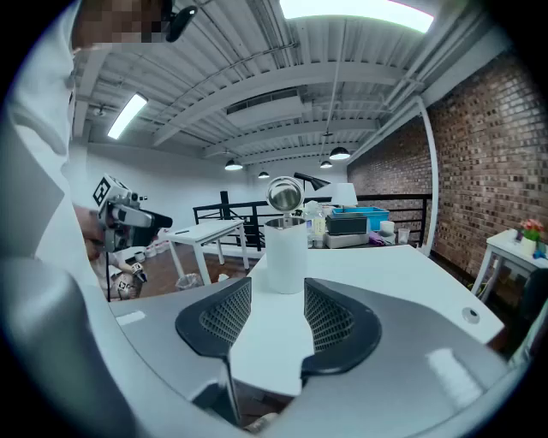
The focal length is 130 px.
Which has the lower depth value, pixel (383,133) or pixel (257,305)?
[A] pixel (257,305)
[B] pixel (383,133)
[A] pixel (257,305)
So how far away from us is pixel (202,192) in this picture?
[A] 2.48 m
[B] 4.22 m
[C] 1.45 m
[B] 4.22 m
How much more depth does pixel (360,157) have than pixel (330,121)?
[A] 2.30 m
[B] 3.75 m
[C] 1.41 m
[C] 1.41 m
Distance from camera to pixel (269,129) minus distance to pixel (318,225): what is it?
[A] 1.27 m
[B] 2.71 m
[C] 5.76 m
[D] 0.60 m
[B] 2.71 m
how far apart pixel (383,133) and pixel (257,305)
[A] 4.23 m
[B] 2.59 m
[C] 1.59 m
[A] 4.23 m
